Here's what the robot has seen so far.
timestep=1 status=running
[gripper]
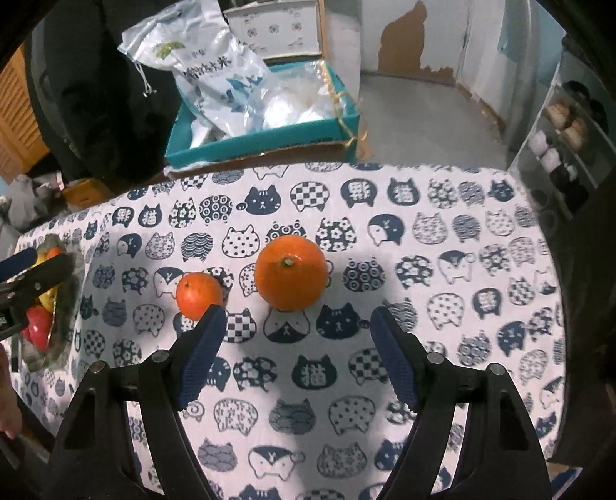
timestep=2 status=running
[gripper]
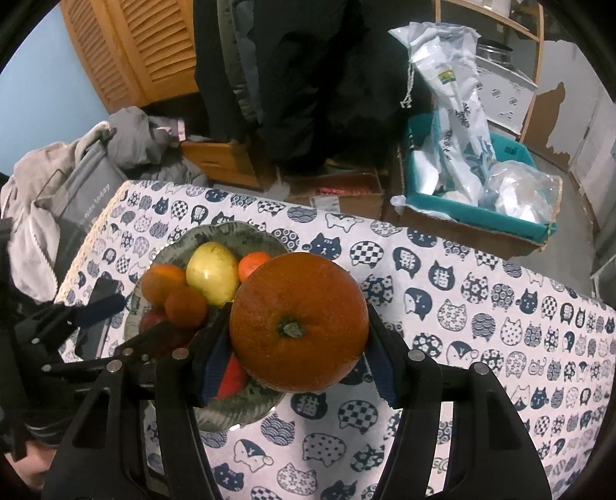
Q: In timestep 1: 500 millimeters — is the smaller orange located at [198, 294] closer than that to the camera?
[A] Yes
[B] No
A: A
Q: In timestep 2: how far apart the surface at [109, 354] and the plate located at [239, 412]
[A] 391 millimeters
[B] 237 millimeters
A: B
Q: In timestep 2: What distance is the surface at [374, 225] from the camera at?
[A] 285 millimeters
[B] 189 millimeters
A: A
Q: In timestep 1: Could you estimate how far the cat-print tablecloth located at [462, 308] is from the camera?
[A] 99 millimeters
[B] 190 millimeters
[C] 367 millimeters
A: B
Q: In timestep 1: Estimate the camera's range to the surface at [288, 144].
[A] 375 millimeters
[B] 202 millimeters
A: A
